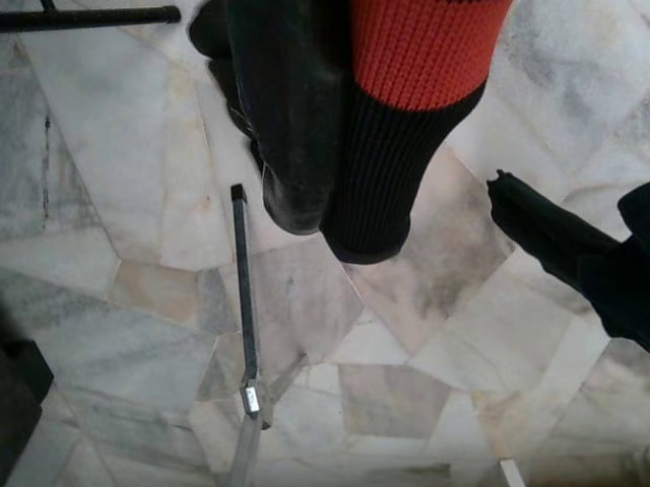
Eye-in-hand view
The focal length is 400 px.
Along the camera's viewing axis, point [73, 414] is 0.983 m out.
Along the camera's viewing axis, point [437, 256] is 0.804 m out.
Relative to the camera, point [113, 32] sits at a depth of 0.626 m.
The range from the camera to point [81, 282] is 0.830 m.
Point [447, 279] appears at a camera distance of 0.829 m.
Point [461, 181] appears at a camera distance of 0.732 m.
